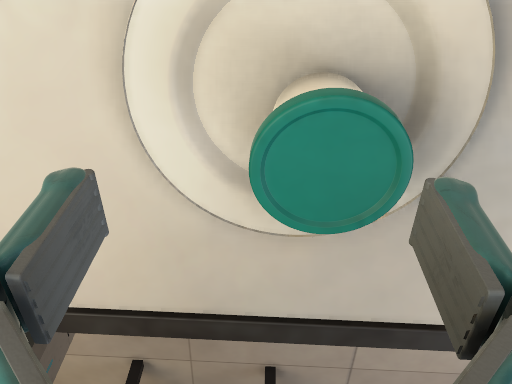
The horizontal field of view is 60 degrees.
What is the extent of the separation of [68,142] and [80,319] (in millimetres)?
154

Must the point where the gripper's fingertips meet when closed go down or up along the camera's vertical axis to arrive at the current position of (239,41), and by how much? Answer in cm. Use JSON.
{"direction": "up", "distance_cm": 7.7}

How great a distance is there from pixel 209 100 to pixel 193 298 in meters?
0.161

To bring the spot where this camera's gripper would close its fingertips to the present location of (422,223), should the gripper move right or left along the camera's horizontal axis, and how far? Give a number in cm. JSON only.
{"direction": "right", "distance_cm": 4.8}

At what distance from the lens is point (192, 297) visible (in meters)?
0.328

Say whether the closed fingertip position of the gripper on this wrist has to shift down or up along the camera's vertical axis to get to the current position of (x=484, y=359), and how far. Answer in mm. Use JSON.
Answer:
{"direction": "down", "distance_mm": 26}

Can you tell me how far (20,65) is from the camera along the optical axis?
0.231 meters

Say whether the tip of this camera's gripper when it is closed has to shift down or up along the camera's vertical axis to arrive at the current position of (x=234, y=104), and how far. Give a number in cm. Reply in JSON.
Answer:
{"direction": "up", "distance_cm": 5.0}

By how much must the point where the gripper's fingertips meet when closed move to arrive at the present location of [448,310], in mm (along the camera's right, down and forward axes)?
(48, 26, -25)

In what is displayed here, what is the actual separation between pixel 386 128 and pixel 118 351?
5.521 feet

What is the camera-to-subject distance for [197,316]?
33.8 cm

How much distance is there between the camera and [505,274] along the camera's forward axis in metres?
0.096

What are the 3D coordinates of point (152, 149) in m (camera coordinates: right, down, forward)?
(-0.056, -0.023, 0.241)

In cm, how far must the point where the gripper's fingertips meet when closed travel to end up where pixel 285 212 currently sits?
7.0

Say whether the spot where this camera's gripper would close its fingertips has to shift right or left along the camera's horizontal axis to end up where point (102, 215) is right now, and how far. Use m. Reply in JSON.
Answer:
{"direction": "left", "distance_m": 0.048}

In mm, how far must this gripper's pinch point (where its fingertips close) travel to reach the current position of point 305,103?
56

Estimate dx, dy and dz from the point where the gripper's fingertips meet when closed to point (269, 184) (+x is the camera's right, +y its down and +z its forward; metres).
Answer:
(0.005, -0.007, 0.061)

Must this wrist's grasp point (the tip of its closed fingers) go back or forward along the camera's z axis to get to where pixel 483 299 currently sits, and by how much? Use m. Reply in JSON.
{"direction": "back", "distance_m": 0.042}

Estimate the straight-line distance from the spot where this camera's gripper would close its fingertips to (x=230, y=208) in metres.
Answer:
0.127

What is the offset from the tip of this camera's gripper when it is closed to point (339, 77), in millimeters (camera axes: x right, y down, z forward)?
(40, -59, 77)
